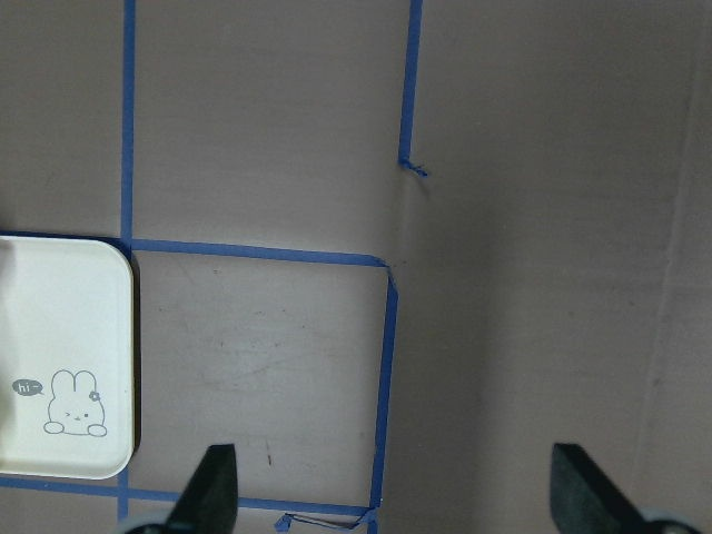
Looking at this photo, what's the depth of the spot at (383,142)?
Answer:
Approximately 44.4 centimetres.
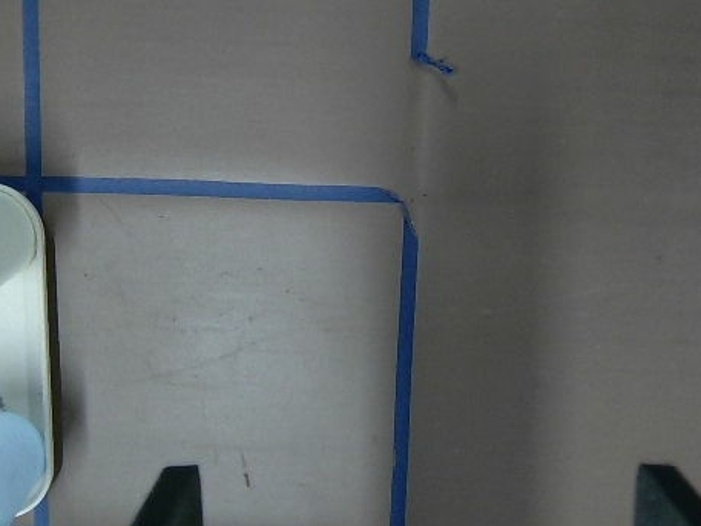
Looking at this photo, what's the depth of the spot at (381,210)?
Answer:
Approximately 45.1 centimetres.
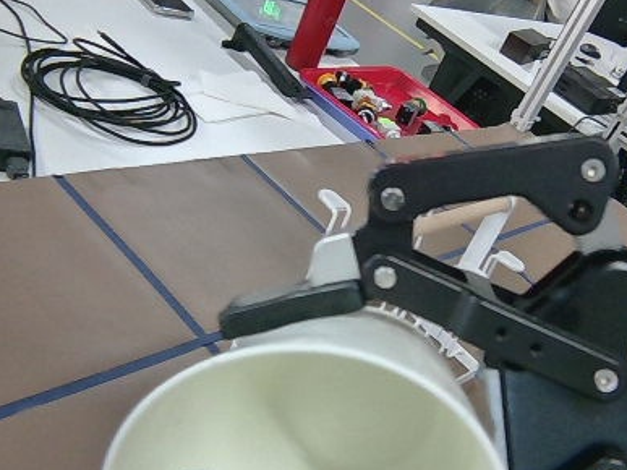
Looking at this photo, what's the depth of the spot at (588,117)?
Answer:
Approximately 193.4 centimetres.
